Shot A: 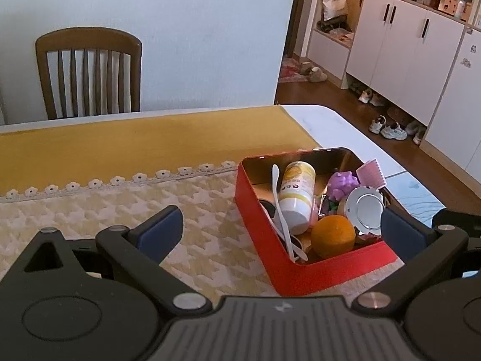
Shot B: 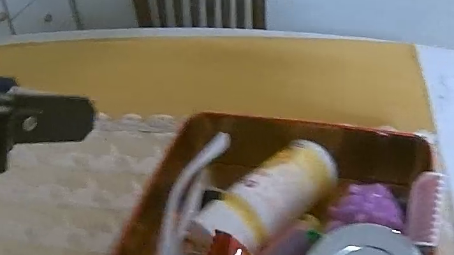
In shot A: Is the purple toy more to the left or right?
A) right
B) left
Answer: A
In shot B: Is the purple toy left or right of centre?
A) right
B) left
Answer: A
